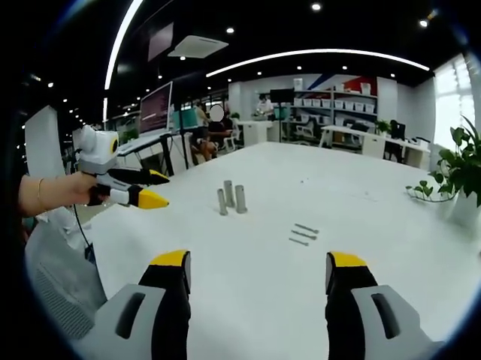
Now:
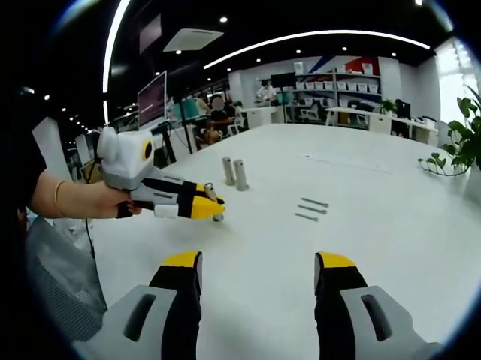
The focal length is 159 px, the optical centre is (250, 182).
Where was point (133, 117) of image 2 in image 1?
[131, 118]
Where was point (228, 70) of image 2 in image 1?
[229, 80]
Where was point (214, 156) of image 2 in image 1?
[212, 174]
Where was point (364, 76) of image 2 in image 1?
[361, 95]
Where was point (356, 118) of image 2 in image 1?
[350, 138]
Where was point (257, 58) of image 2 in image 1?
[258, 72]
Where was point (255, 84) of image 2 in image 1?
[253, 97]
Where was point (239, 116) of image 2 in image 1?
[235, 129]
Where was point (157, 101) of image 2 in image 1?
[160, 111]
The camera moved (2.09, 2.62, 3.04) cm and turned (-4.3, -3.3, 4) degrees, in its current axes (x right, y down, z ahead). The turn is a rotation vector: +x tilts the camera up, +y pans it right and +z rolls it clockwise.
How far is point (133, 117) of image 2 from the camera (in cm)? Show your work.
Match in image 1: (131, 118)
Lens distortion: too large to triangulate
Depth ≈ 395.1 cm
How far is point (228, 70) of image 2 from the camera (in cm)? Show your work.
Match in image 1: (229, 80)
Lens distortion: too large to triangulate
Depth ≈ 503.4 cm
